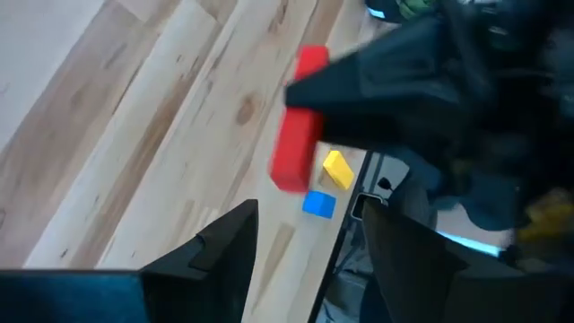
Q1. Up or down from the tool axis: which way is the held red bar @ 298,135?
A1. up

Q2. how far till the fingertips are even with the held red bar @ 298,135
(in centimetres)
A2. around 4.1 centimetres

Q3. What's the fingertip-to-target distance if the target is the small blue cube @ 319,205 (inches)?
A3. around 11.1 inches

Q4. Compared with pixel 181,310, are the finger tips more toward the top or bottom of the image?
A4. top

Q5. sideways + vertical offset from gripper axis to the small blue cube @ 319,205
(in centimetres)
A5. right: 3.0 centimetres, down: 12.9 centimetres

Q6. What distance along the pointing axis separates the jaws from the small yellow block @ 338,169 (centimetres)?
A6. around 30.7 centimetres

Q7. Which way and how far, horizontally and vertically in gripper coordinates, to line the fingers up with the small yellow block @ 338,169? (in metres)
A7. right: 0.062 metres, down: 0.099 metres

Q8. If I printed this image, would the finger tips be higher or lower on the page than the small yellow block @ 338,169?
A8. lower

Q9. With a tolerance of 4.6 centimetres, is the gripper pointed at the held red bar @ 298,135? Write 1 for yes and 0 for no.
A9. 1

